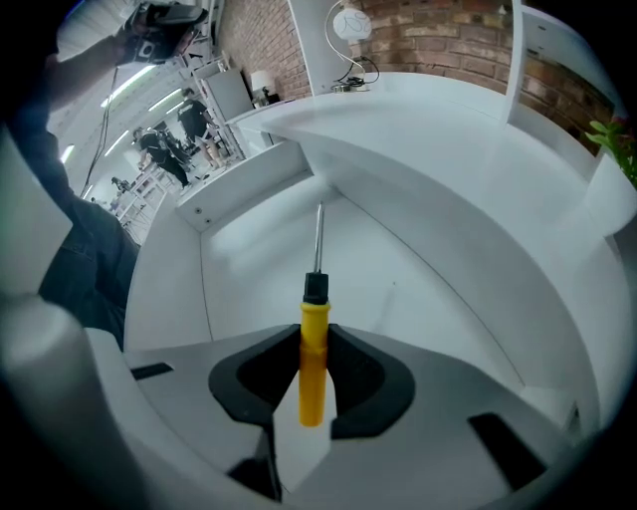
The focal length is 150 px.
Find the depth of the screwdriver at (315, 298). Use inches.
3.7 in.
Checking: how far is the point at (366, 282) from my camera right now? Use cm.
17.1 cm.
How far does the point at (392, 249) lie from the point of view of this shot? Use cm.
18.5 cm.
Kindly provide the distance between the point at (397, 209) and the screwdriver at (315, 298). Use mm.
140 mm.
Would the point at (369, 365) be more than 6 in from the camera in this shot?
No.
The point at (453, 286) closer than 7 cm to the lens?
No.
